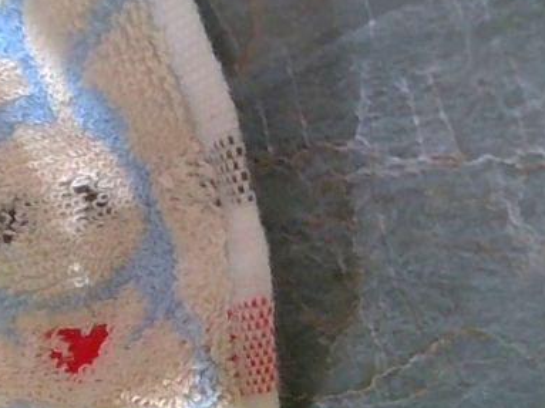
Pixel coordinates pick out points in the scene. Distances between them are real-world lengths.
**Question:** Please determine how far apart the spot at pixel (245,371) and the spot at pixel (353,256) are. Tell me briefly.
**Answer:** About 2.5 cm apart.

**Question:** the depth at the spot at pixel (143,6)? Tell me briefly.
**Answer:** It's about 7.9 cm away.

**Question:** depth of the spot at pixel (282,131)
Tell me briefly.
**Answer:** 8.9 cm or so.

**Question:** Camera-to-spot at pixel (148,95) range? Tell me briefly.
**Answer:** About 8.1 cm from the camera.

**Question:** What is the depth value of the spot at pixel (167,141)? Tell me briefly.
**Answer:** I'd say 8.2 cm.

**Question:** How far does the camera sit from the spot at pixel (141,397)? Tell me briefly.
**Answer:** Approximately 8.4 cm.

